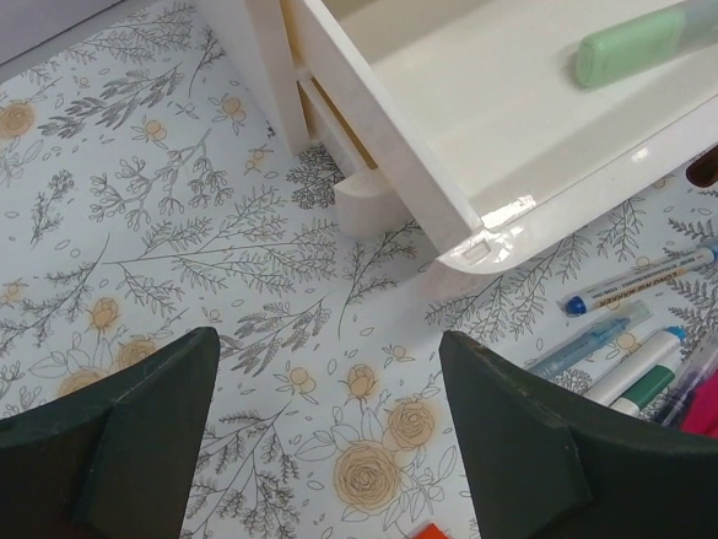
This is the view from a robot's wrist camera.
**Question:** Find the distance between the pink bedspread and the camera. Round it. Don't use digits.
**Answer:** not in the image

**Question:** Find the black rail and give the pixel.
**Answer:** not found

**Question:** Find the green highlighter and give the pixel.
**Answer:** [649, 46]

